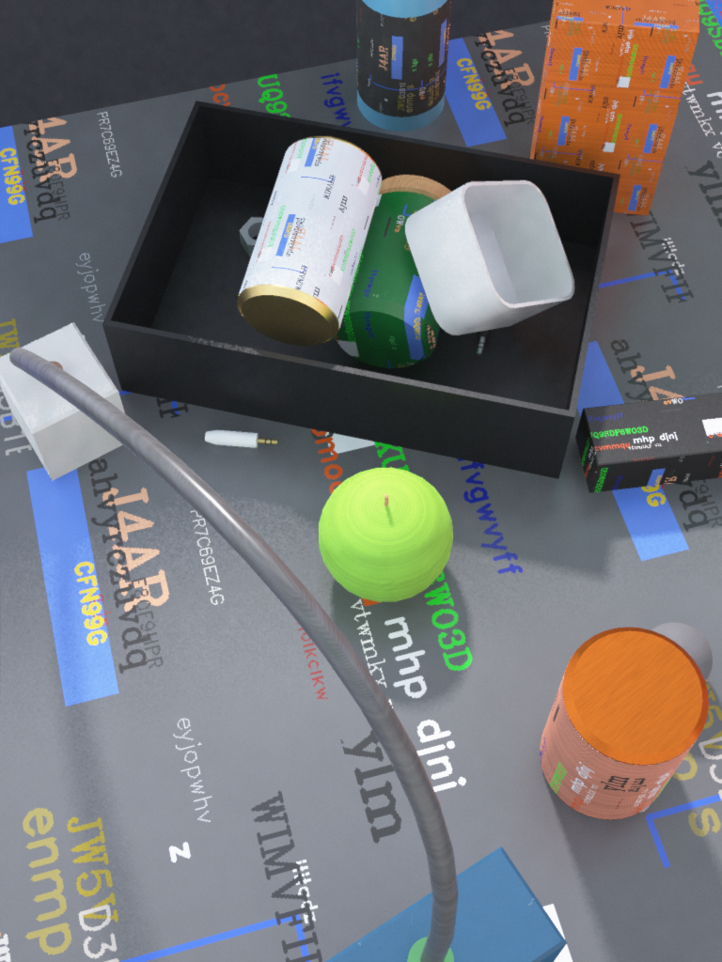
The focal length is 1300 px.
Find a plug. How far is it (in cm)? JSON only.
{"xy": [237, 439], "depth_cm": 85.3}
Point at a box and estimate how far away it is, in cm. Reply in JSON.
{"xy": [615, 88], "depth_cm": 85.7}
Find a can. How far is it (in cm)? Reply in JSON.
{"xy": [622, 721], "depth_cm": 65.1}
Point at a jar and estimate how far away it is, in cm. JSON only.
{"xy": [391, 283], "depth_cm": 83.2}
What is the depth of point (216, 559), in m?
0.820
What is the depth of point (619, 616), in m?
0.799
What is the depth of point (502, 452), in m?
0.836
